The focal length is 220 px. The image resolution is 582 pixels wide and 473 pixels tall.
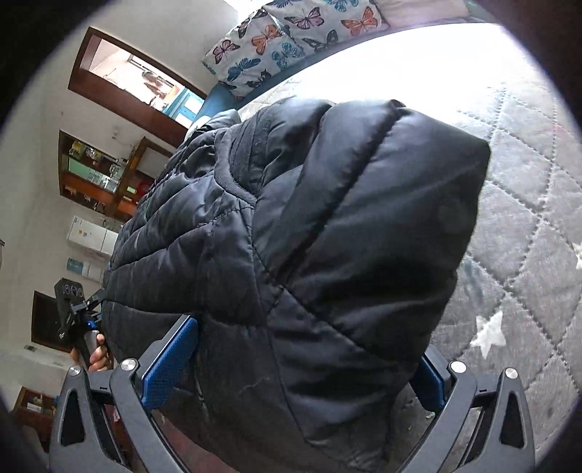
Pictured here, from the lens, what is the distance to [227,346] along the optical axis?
69 millimetres

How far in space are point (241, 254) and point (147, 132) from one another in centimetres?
223.2

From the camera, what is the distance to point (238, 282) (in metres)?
0.07

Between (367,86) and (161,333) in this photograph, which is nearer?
(161,333)

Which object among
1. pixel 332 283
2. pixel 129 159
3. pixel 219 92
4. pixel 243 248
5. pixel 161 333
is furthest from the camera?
pixel 129 159

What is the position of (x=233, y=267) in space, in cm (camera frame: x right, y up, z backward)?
(-1.9, -0.5, -7.0)

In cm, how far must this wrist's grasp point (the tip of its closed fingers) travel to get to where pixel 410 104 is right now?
18.5

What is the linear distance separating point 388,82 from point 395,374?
0.22 m

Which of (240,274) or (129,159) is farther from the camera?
(129,159)

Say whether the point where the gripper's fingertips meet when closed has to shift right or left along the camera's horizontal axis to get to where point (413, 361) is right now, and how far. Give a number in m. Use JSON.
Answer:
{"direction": "right", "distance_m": 0.030}

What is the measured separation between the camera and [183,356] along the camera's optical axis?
0.257 feet

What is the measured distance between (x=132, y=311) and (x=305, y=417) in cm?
14.6

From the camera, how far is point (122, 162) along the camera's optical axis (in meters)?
1.66

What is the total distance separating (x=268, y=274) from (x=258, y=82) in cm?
135.3

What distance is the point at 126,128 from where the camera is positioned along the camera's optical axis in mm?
1418

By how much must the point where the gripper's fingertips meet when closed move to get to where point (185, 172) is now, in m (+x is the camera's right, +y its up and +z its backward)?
(-0.076, 0.092, -0.008)

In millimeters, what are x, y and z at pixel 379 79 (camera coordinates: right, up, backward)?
(85, 166, -154)

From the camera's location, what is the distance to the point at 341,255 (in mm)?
49

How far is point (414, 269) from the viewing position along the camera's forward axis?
0.137ft

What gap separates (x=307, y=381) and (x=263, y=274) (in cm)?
3.2

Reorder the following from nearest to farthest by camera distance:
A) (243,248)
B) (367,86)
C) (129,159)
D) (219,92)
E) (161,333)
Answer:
(243,248)
(161,333)
(367,86)
(219,92)
(129,159)

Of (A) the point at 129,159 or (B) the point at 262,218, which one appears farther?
(A) the point at 129,159

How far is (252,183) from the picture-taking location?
0.09m

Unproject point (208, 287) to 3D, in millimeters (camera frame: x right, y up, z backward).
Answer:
(-31, -14, -80)

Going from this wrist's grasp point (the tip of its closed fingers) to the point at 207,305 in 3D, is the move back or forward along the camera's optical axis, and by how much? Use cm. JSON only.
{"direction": "back", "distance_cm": 4.8}

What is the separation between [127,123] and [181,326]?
2308 mm

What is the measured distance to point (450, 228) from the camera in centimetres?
4.0
